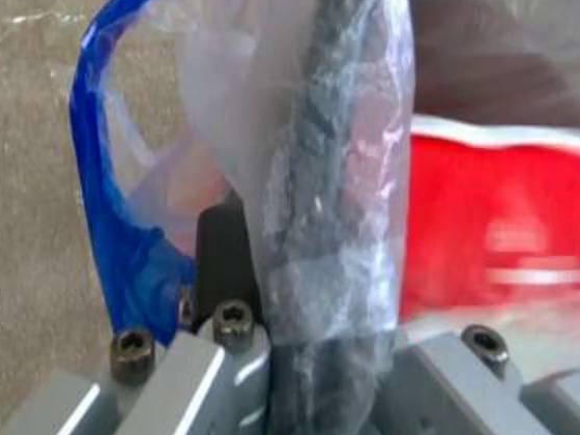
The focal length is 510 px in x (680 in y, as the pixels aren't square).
### What's the depth to the spot at pixel [29, 341]?
38.4 centimeters

### Estimate how far from the lens the spot at pixel [25, 202] is.
39.2 centimeters

### Give me the range from the camera to the spot at pixel [3, 294].
37.9 centimeters

### depth of the spot at pixel [30, 148]
39.6 centimeters

### Would you say the spot at pixel [37, 210] lies more than 70 centimeters from where the camera is? (Y/N)
N

### From the camera, how far is the spot at pixel [4, 47]?
39.3 centimeters

### From the camera, how far is the spot at pixel [74, 231]?
40.6 centimeters

